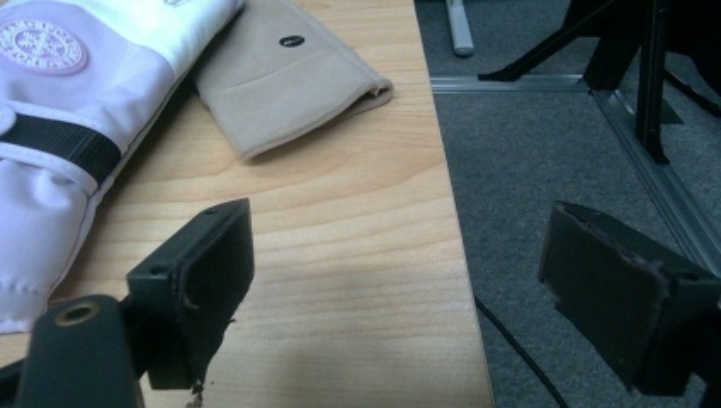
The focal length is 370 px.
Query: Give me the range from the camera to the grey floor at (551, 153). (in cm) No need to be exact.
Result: It's roughly 104 cm from the lens.
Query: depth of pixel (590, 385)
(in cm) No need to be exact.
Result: It's 67 cm away.
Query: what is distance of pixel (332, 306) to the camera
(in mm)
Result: The depth is 123 mm.
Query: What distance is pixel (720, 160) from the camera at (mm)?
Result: Somewhere near 997 mm.
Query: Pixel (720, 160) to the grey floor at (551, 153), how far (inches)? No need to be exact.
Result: That's roughly 17 in.
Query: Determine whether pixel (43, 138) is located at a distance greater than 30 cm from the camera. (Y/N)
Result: N
